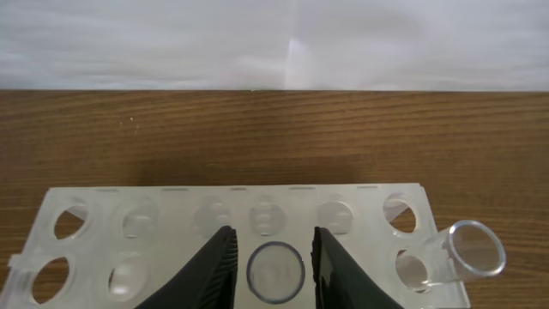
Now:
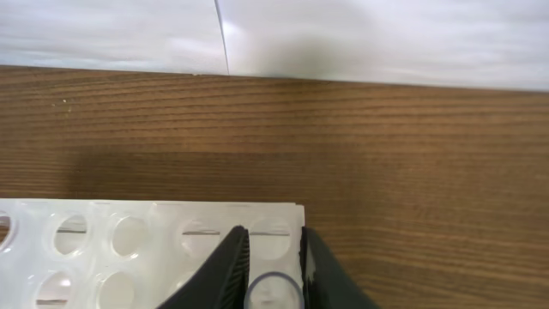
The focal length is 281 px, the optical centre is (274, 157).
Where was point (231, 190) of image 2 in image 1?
hidden
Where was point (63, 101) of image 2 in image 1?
[130, 119]
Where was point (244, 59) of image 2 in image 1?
[301, 75]
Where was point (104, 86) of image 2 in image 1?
[167, 104]
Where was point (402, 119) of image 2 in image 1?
[447, 120]
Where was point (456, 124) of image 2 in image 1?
[495, 122]
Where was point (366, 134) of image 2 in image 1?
[419, 134]
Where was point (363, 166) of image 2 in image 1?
[423, 163]
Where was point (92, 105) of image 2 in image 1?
[158, 121]
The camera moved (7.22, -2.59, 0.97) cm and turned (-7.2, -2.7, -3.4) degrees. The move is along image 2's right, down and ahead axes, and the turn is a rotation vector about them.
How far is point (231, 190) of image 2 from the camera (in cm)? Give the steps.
Match in image 1: hidden, so can't triangulate
Depth by eye ≈ 22.4 cm
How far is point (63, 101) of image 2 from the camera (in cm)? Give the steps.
Match in image 1: (130, 119)
Lens distortion: small
Corrected for the turn = (130, 119) rotated by (7.2, 2.7, 3.4) degrees = (146, 75)
Parallax in x = 146 − 63 = 83 px
Pixels from centre = 146 − 274 = -128 px
Depth = (focal length × move right − pixels from centre × move ahead) ÷ parallax = (281 × 7.22 − (-128) × 0.97) ÷ 83 = (2028.82 − (-124.16)) ÷ 83 = 2152.98 ÷ 83 = 25.9 cm
